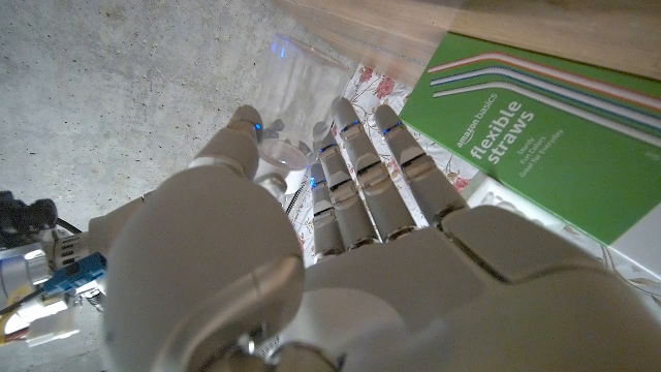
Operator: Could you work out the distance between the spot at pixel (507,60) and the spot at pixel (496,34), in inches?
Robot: 0.7
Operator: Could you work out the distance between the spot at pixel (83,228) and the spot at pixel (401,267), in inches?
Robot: 37.8
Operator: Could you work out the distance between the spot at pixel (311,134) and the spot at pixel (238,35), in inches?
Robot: 24.7
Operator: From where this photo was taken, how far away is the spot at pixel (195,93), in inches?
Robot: 24.9
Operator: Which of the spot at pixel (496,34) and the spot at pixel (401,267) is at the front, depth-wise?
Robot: spot at pixel (401,267)
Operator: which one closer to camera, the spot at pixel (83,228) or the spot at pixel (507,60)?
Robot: spot at pixel (507,60)
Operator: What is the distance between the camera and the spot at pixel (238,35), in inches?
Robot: 23.9
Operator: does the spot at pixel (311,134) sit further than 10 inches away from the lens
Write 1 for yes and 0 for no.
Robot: 0
